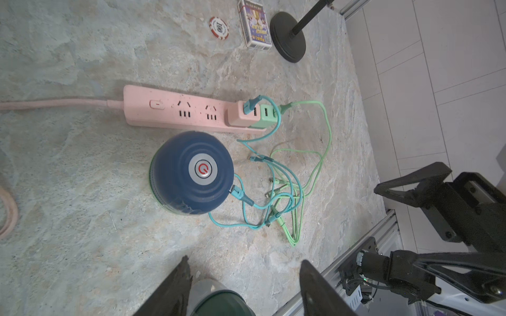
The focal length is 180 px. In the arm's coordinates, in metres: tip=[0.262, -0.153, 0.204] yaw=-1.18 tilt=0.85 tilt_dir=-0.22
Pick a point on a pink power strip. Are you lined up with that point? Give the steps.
Pink power strip: pixel (153, 108)
Spot straight below the gripper: (172, 227)
Error right in the picture ≈ -0.039 m
Error up in the picture ≈ 0.147 m
Picture right, in the arm's axes = (cos(yaw), sin(yaw)) = (cos(-1.18), sin(-1.18)) = (0.381, -0.925)
Picture up, in the arm's axes = (-sin(yaw), cos(yaw)) = (0.925, 0.381)
Move = error right × picture right + error up × picture up = -0.039 × (0.381, -0.925) + 0.147 × (0.925, 0.381) = (0.121, 0.092) m
New position = tip + move = (0.262, -0.153) + (0.121, 0.092) = (0.383, -0.061) m
Distance to move = √(0.121² + 0.092²) = 0.152 m
Lined up (within 0.02 m)? 0.152 ≥ 0.02, so no
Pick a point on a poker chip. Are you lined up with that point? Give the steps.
Poker chip: pixel (218, 26)
Spot straight below the gripper: (172, 227)
Error right in the picture ≈ 0.057 m
Error up in the picture ≈ 0.340 m
Picture right, in the arm's axes = (cos(yaw), sin(yaw)) = (cos(-1.18), sin(-1.18)) = (0.381, -0.925)
Picture up, in the arm's axes = (-sin(yaw), cos(yaw)) = (0.925, 0.381)
Move = error right × picture right + error up × picture up = 0.057 × (0.381, -0.925) + 0.340 × (0.925, 0.381) = (0.336, 0.077) m
New position = tip + move = (0.262, -0.153) + (0.336, 0.077) = (0.598, -0.076) m
Distance to move = √(0.336² + 0.077²) = 0.345 m
Lined up (within 0.02 m)? 0.345 ≥ 0.02, so no
